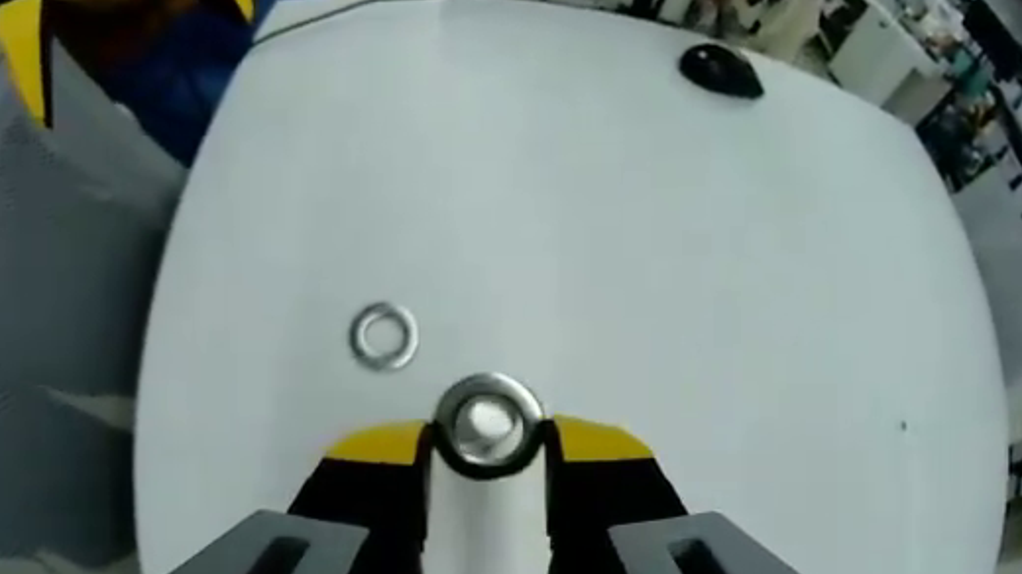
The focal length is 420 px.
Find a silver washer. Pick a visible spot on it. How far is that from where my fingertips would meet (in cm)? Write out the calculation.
Where the fingertips would meet: pixel (487, 428), depth ≈ 12.5 cm
Silver washer: pixel (392, 313), depth ≈ 21.7 cm
Forward = object depth - fingertip depth = 21.7 - 12.5 = 9.2 cm
Right of the fingertips ≈ -4.8 cm
Down from the fingertips ≈ -2.1 cm
Straight-line distance = √(forward² + right² + down²) = √(9.2² + (-4.8)² + (-2.1)²) = 10.6 cm
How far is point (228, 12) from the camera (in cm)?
13.3
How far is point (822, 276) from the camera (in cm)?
26.4
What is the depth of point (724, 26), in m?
1.568
